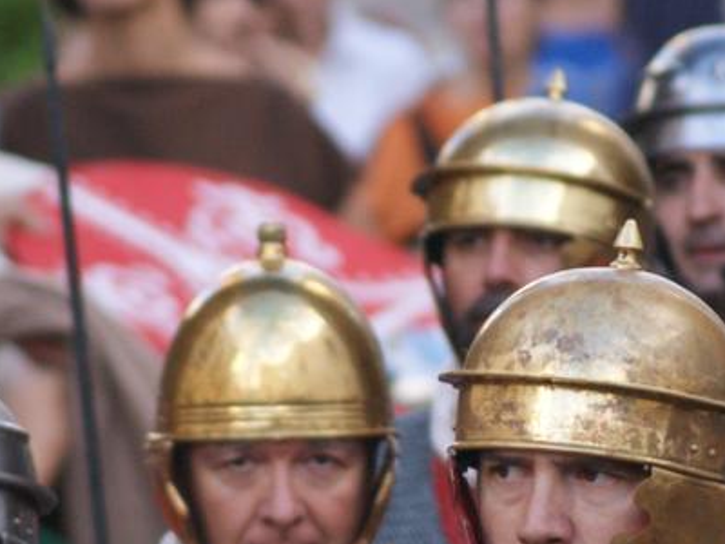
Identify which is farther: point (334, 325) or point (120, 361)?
point (120, 361)

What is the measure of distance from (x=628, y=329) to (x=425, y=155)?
36.5 ft

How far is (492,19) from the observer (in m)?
14.8

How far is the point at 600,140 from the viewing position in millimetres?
13061

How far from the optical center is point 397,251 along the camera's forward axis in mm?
18814

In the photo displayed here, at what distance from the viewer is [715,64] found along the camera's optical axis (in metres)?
13.7

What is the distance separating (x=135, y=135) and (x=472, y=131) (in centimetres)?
561

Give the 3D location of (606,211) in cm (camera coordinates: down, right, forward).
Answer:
(-10, 40, 1296)

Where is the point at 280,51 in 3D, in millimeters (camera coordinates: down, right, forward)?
(-623, -233, 22215)

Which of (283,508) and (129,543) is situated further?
(129,543)

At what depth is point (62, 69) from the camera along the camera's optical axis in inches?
771

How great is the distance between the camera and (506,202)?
13.1m

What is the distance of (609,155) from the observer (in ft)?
42.7

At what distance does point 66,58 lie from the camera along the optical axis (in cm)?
2006

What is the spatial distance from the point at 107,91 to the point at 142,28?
0.20 meters

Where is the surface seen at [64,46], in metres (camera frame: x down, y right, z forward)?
(-0.60, -0.80, 20.99)

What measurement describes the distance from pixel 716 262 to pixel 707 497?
4031 mm

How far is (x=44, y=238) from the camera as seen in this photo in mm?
17434

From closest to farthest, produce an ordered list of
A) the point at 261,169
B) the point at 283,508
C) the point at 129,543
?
1. the point at 283,508
2. the point at 129,543
3. the point at 261,169

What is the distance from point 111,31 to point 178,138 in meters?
0.32

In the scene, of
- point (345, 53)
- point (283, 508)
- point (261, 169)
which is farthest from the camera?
point (345, 53)

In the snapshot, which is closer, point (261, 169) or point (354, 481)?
point (354, 481)

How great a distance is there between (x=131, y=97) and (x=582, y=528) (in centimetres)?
964
